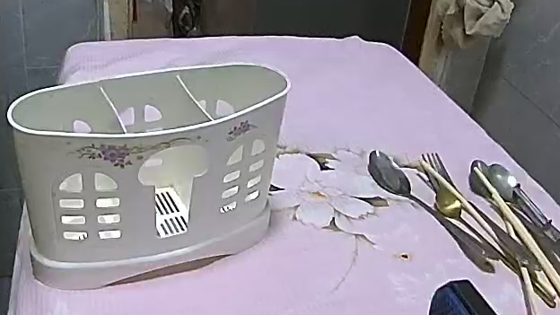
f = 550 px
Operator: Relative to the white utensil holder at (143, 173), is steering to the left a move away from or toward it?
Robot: toward
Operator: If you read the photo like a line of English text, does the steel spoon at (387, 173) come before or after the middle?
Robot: after
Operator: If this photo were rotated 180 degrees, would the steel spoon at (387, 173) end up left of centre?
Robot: yes
